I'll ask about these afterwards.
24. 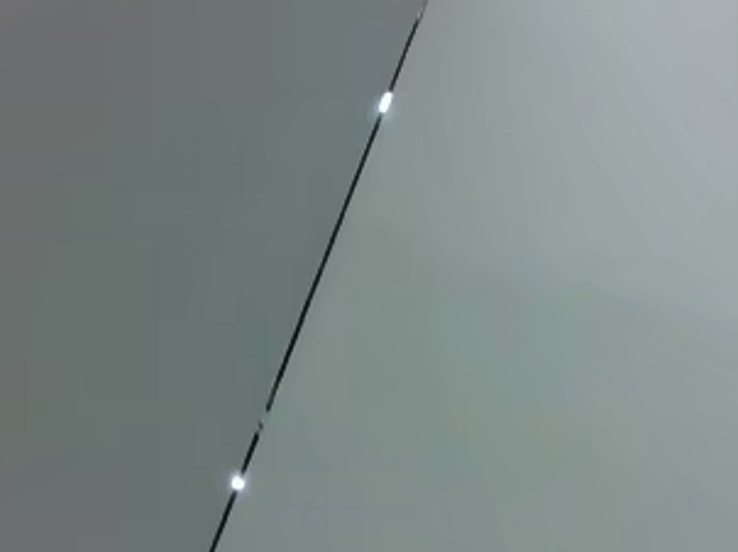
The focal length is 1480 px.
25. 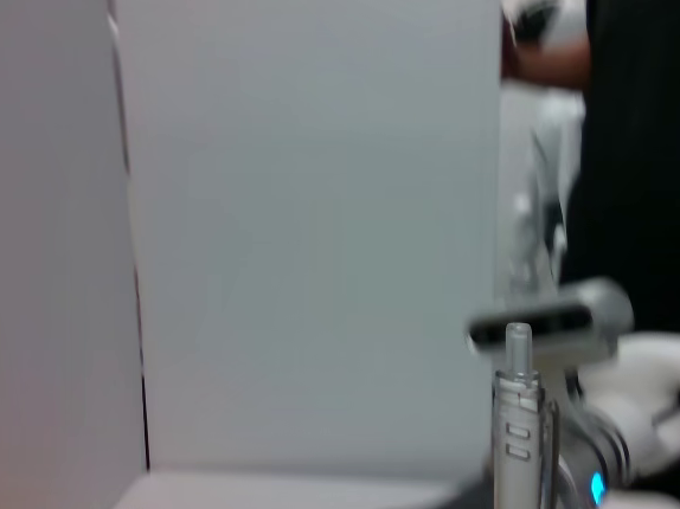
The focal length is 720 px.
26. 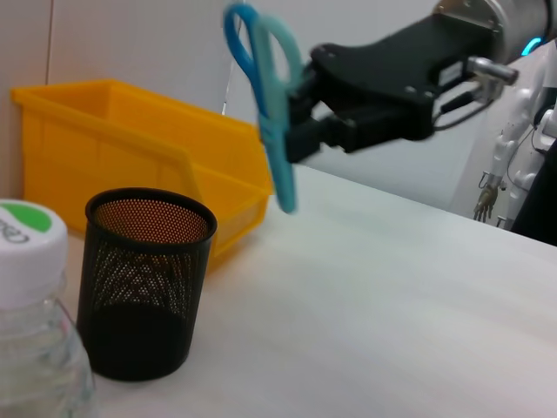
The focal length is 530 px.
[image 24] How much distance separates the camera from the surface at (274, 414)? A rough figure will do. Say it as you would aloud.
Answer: ninety-six centimetres
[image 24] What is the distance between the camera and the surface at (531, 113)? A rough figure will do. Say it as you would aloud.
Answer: one hundred three centimetres
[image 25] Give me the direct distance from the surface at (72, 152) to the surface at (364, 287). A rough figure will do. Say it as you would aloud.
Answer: thirty-four centimetres
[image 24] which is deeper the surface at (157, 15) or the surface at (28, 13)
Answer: the surface at (157, 15)
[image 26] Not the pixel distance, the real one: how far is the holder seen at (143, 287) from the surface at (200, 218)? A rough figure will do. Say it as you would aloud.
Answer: seven centimetres
